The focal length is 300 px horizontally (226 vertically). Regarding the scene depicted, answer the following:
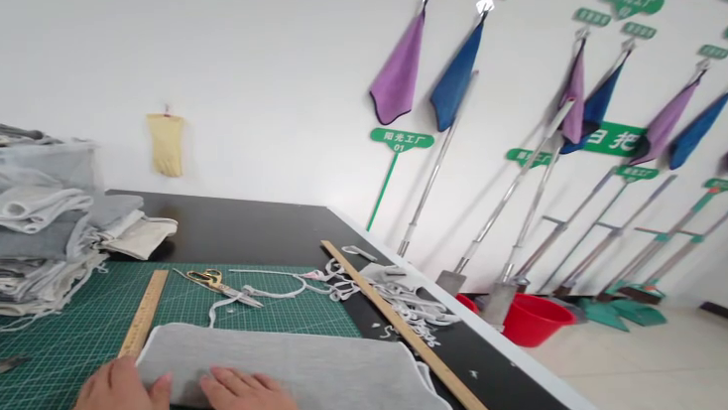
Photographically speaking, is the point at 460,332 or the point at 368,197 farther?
the point at 368,197

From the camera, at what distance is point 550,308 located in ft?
6.695

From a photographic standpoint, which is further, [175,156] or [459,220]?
[459,220]

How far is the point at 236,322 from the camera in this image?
1.433ft

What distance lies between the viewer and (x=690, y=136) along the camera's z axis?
7.450 ft

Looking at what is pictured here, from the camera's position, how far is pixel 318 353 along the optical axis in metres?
0.404

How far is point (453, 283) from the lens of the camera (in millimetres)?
1788

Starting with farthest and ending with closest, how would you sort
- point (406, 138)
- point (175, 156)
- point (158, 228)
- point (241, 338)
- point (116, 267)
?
point (406, 138) → point (175, 156) → point (158, 228) → point (116, 267) → point (241, 338)

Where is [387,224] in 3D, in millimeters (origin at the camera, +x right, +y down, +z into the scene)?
(110, 148, 1711)

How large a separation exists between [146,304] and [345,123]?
1263 millimetres

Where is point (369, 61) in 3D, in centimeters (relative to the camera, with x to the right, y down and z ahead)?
(-0.4, -71.7, 135.7)

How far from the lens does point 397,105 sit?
1447 mm

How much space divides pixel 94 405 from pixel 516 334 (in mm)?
2270

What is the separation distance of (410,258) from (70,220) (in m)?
1.594

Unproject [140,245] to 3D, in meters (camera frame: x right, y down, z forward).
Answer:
(-0.506, 0.112, 0.590)

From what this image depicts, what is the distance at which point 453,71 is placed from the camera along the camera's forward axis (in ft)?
4.895

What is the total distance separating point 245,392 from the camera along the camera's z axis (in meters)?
0.260

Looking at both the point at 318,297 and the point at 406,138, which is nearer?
the point at 318,297

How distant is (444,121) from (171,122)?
117.1 cm

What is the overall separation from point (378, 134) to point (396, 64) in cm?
32.6

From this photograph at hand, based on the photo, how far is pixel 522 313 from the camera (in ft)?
6.466

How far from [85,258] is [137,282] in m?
0.151

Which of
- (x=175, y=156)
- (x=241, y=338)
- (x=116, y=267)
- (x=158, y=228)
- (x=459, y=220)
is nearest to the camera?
(x=241, y=338)
